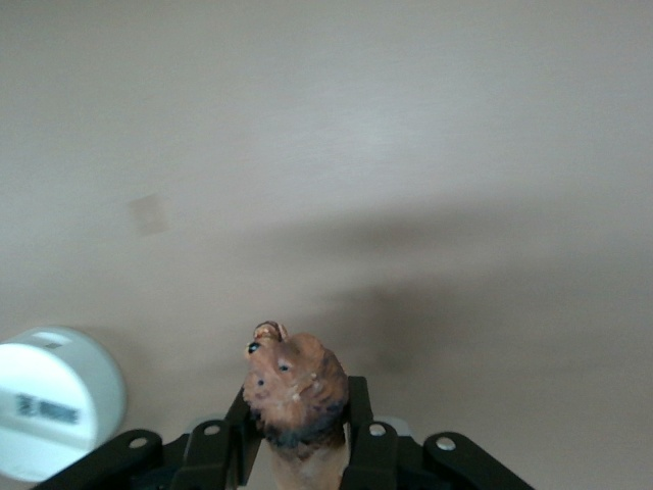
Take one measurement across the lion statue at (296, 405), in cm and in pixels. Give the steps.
Physical size ≈ 3.2 cm
Opposite edges: (248, 405), (346, 405)
Size in pixels = 346 - 248 = 98 px
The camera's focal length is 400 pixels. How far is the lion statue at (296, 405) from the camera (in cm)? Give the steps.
Depth = focal length × physical size / size in pixels = 400 × 3.2 / 98 = 13.1 cm
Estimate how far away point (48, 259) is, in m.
0.32
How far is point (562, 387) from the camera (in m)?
0.30
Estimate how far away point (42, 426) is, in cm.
31.5
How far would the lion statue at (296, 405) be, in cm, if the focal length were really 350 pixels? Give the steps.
Depth = focal length × physical size / size in pixels = 350 × 3.2 / 98 = 11.4 cm
